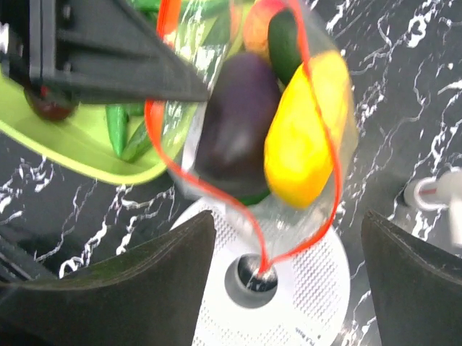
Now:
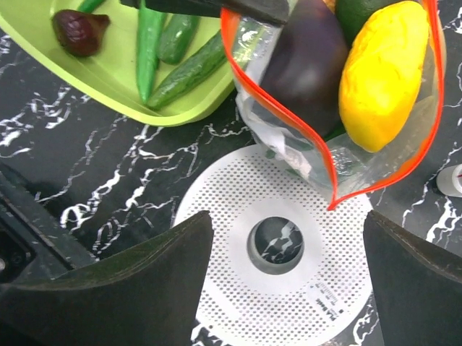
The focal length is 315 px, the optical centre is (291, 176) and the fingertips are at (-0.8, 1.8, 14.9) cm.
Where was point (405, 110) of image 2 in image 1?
[323, 170]
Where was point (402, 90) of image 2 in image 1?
[313, 156]
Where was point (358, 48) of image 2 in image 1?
[280, 111]
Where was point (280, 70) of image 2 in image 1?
[213, 143]
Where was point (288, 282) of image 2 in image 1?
[267, 313]
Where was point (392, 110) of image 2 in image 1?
[307, 176]
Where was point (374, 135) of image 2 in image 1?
[297, 197]
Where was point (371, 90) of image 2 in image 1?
[286, 160]
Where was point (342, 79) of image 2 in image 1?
[264, 147]
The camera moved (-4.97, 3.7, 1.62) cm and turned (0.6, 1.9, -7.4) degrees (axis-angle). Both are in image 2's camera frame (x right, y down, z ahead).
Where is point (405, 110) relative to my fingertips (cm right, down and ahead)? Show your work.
In image 1: (323, 170)
Lens distortion: small
Corrected for the turn = (323, 170) rotated by (-0.6, -1.9, 7.4) degrees = (313, 177)
Shift in x = 313 − 405 = -92 px
Pixels from centre = 313 − 291 = 22 px
Depth = (focal length × move right − pixels from centre × move ahead) / shift = (315 × (-4.97) − 22 × 1.62) / (-92) = (-1565.55 − 35.64) / (-92) = -1601.19 / (-92) = 17.4 cm
Right of the camera = (x − centre x) × depth / focal length = (405 − 291) × 17.4 / 315 = 6.3 cm
Down from the camera = (y − centre y) × depth / focal length = (110 − 176) × 17.4 / 315 = -3.6 cm
Offset = (right, down, depth) − fingertips = (6.3, -3.6, 17.4) − (-0.8, 1.8, 14.9) = (7.1, -5.4, 2.5) cm
Is that point where the fingertips would close? no
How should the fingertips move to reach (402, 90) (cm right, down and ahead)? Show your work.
In image 1: (313, 156)
Lens distortion: small
Corrected for the turn = (313, 156) rotated by (-0.6, -1.9, 7.4) degrees = (305, 162)
Shift in x = 305 − 402 = -97 px
Pixels from centre = 305 − 291 = 14 px
Depth = (focal length × move right − pixels from centre × move ahead) / shift = (315 × (-4.97) − 14 × 1.62) / (-97) = (-1565.55 − 22.68) / (-97) = -1588.23 / (-97) = 16.4 cm
Right of the camera = (x − centre x) × depth / focal length = (402 − 291) × 16.4 / 315 = 5.8 cm
Down from the camera = (y − centre y) × depth / focal length = (90 − 176) × 16.4 / 315 = -4.5 cm
Offset = (right, down, depth) − fingertips = (5.8, -4.5, 16.4) − (-0.8, 1.8, 14.9) = (6.6, -6.3, 1.5) cm
Is that point where the fingertips would close? no
